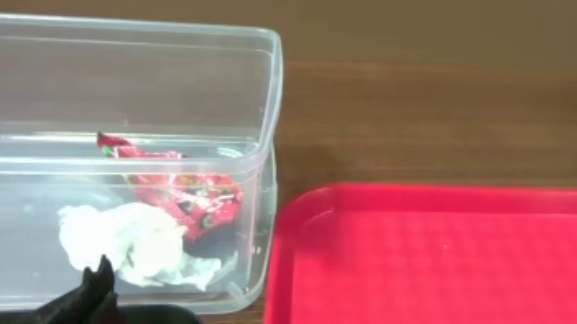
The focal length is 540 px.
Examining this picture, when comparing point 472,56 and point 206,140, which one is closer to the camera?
point 206,140

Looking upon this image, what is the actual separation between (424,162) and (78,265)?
10.42 inches

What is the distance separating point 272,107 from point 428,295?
0.145 metres

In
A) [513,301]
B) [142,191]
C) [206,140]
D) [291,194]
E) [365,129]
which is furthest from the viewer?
[365,129]

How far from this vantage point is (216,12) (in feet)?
1.901

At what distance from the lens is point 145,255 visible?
1.034 feet

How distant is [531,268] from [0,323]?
0.962 ft

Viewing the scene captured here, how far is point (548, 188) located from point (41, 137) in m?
0.405

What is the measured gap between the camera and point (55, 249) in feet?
1.037

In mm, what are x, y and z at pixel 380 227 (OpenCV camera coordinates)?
(65, 45, 369)

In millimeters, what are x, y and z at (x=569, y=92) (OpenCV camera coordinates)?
(317, -77, 557)

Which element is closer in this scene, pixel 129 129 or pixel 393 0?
pixel 129 129

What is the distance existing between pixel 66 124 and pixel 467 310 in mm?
334

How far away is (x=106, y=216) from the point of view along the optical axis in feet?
1.002

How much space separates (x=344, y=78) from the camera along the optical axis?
22.44 inches

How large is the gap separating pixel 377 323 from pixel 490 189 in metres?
0.147

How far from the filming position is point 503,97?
0.542 metres

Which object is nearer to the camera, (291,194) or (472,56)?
(291,194)

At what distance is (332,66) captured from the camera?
59.3 centimetres

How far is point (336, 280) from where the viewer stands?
1.081 feet

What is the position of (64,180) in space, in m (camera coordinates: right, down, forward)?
(-0.104, 0.008, 0.275)

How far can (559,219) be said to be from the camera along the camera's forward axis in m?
0.375

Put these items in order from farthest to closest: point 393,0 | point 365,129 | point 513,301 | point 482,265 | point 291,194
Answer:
point 393,0 → point 365,129 → point 291,194 → point 482,265 → point 513,301
